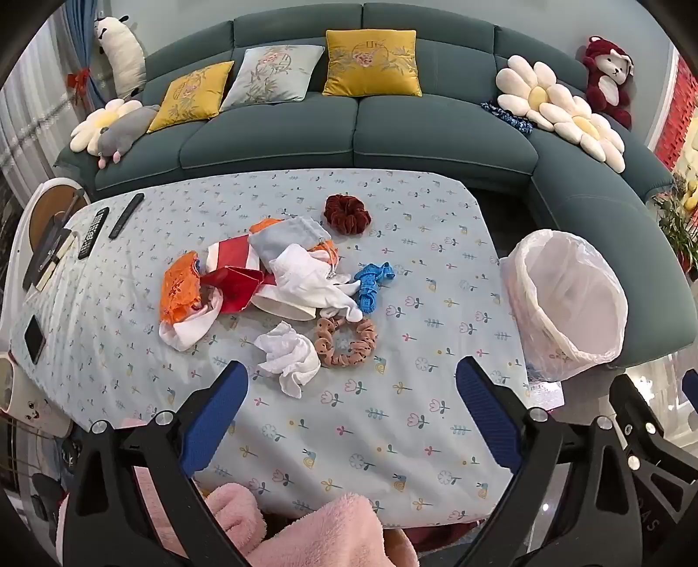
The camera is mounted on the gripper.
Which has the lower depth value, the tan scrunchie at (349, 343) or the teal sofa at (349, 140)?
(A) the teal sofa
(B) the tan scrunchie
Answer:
(B) the tan scrunchie
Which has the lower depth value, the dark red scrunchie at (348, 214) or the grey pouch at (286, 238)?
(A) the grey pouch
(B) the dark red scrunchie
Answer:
(A) the grey pouch
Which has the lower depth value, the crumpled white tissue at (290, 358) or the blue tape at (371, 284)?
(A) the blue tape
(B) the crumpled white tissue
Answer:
(B) the crumpled white tissue
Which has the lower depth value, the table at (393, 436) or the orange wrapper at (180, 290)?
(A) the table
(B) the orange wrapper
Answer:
(A) the table
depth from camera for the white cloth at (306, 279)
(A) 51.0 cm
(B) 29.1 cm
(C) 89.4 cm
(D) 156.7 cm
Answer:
(B) 29.1 cm
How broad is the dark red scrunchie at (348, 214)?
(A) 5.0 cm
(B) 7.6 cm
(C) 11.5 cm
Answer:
(B) 7.6 cm
